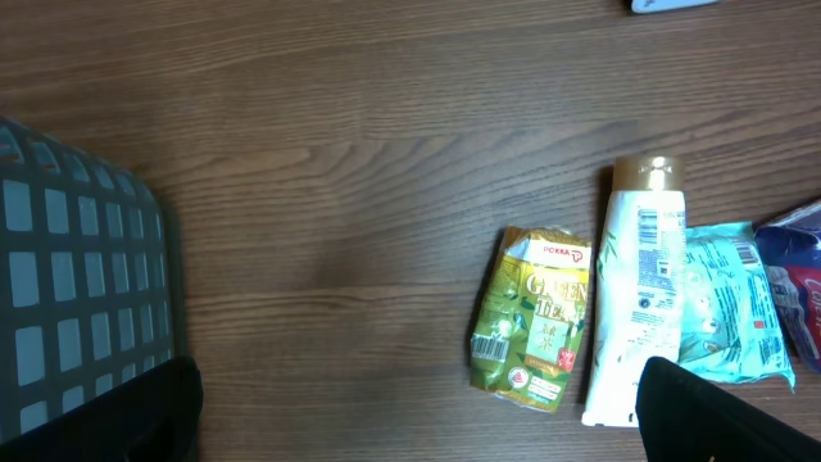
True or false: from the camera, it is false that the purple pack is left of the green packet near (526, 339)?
true

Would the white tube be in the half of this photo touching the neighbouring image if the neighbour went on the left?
no

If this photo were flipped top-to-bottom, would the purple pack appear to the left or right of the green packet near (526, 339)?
right

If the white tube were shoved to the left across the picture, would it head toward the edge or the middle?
the middle

